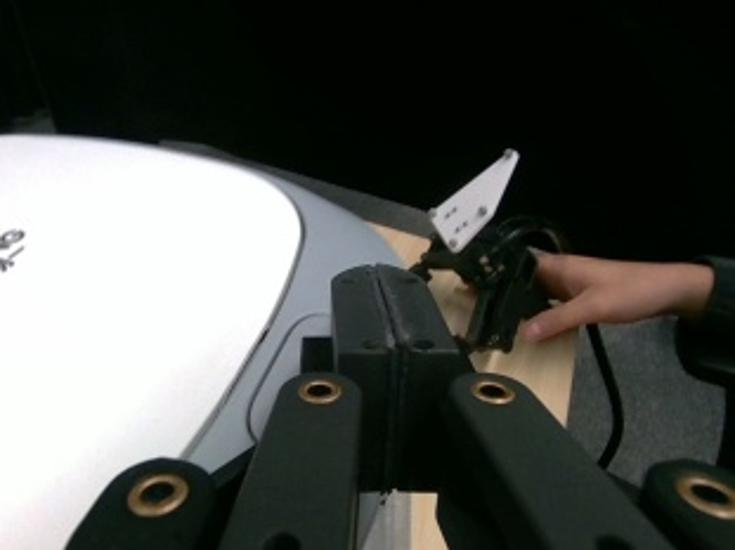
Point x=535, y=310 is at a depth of 18.7 inches.
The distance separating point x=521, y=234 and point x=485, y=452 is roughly 14.6 inches.
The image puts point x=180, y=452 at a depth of 3.1 inches.
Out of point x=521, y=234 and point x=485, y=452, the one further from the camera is point x=521, y=234.
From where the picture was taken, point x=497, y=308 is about 16.8 inches away.
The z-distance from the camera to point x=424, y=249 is 23.0 inches.
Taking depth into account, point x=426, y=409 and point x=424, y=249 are 19.9 inches apart.
